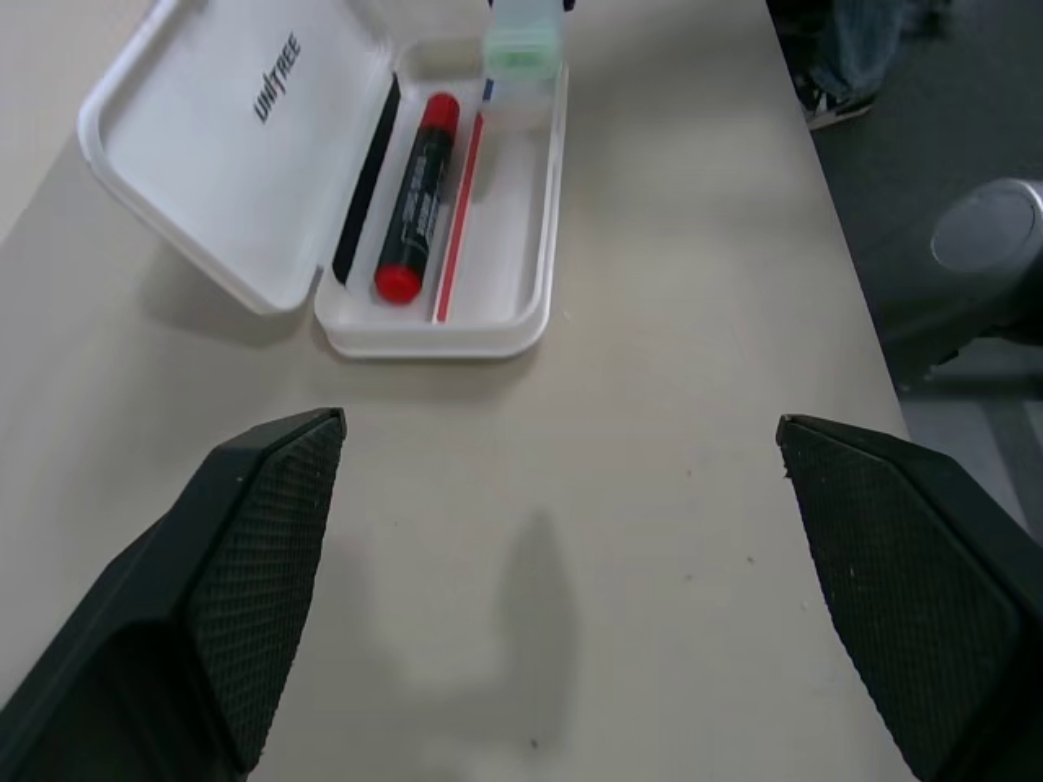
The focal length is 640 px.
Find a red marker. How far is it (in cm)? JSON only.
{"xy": [416, 196], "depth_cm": 25.6}
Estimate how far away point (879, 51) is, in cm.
104.3
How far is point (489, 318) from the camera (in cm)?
23.9
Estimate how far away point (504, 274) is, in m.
0.251
